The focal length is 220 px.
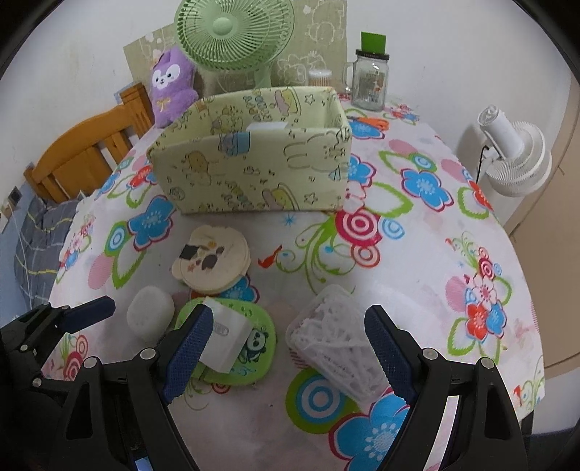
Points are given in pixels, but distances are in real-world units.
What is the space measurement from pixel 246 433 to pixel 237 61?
49.0 centimetres

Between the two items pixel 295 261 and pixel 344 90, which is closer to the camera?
pixel 295 261

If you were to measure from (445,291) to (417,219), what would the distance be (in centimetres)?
9.0

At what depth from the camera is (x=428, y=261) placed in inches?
7.63

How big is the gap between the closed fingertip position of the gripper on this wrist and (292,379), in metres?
0.068

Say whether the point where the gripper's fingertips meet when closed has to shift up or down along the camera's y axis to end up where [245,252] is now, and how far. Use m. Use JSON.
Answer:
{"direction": "up", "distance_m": 0.032}

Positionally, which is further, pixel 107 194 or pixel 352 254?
pixel 107 194

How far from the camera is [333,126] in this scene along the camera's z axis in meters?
0.201

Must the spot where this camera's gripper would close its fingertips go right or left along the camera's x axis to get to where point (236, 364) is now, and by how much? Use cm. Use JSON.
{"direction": "left", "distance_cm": 4.1}

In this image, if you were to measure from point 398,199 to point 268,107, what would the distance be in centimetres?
21.3

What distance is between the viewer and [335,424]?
0.126 meters

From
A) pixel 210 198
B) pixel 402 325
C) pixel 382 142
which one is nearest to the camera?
pixel 402 325

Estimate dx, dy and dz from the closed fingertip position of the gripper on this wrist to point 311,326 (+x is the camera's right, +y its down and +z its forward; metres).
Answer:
(0.016, 0.022, 0.029)

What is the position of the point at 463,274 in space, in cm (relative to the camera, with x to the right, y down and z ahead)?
(18.4, 2.8, 18.0)

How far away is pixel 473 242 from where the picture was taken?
0.200m

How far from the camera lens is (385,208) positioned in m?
0.235

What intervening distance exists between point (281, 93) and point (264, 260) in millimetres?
224

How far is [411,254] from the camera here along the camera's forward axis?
0.200m

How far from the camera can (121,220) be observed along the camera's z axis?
0.267 metres

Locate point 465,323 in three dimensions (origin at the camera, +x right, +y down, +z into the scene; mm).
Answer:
(168, 72, 153)

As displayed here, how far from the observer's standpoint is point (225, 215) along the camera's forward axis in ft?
0.810

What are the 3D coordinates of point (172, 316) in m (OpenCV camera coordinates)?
(-0.108, 0.063, 0.180)

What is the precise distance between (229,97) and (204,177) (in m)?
0.153

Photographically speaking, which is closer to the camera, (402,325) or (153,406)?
(153,406)

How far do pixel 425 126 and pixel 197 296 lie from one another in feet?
1.703

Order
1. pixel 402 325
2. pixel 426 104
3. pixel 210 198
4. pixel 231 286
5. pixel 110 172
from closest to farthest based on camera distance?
1. pixel 402 325
2. pixel 231 286
3. pixel 210 198
4. pixel 426 104
5. pixel 110 172

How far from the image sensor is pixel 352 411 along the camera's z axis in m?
0.130
